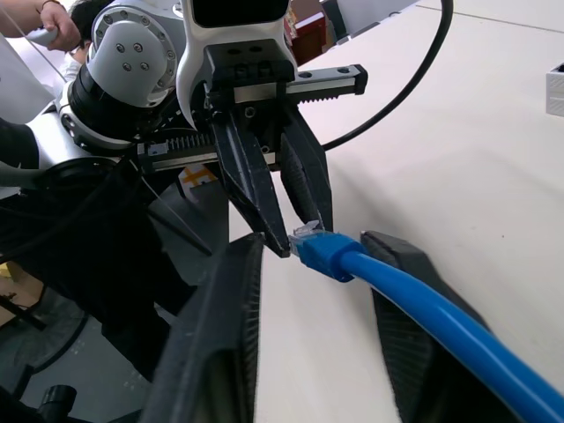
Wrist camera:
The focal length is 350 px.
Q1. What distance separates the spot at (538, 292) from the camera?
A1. 18.5 centimeters

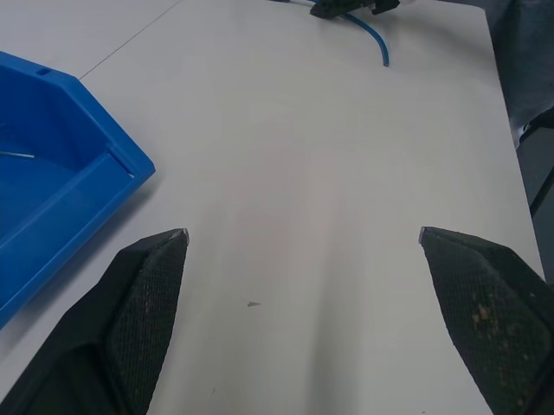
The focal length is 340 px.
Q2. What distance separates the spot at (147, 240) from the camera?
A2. 8.9 centimeters

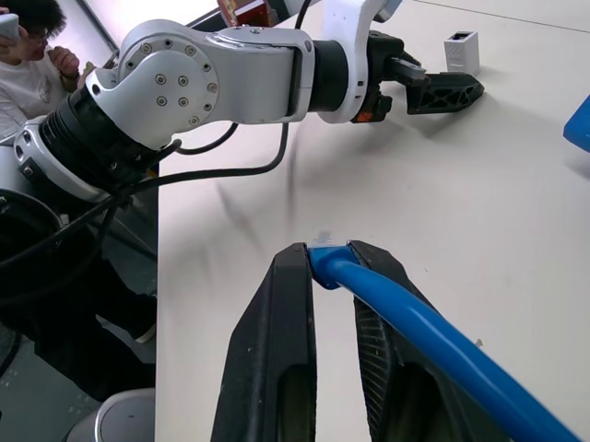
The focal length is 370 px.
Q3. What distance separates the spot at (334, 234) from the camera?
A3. 24.6 centimeters

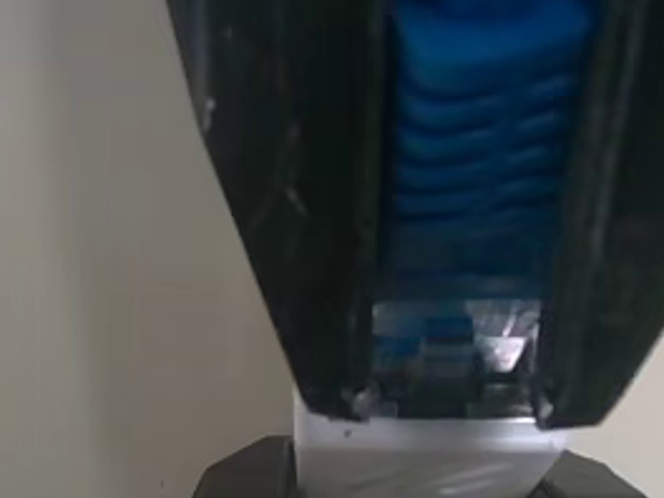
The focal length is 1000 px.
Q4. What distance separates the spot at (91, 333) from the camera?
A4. 10.7 centimeters

